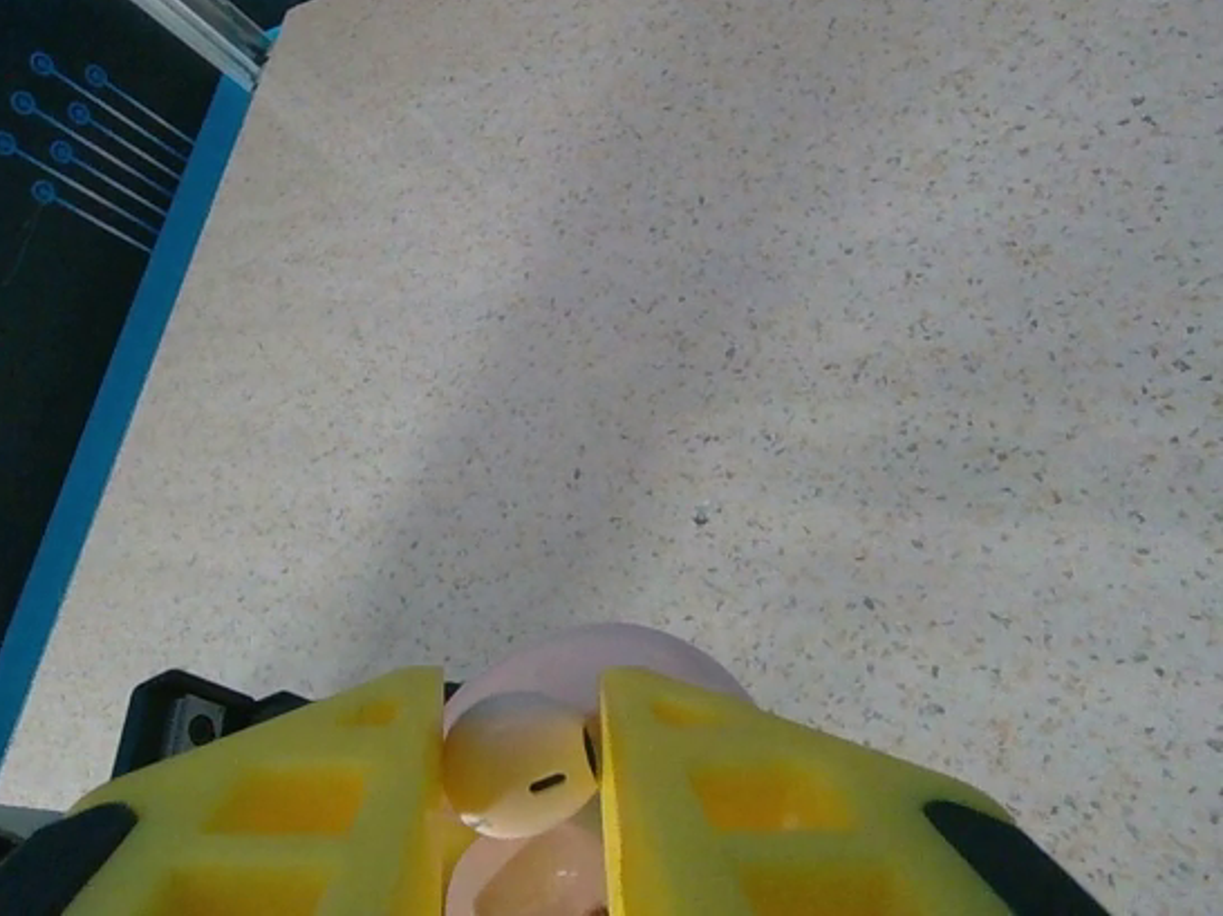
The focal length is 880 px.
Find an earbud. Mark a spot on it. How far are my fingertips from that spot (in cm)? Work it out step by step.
Where the fingertips would meet: pixel (522, 713), depth ≈ 9.3 cm
Earbud: pixel (518, 758), depth ≈ 8.3 cm
Forward = object depth - fingertip depth = 8.3 - 9.3 = -1.0 cm
Right of the fingertips ≈ -0.1 cm
Down from the fingertips ≈ 0.1 cm
Straight-line distance = sqrt(forward^2 + right^2 + down^2) = sqrt((-1.0)^2 + (-0.1)^2 + 0.1^2) = 1.0 cm
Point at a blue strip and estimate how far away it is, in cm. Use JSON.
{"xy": [81, 496], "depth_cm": 66.4}
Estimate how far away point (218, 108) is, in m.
0.80
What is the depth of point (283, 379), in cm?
55.3
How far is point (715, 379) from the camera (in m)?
0.37
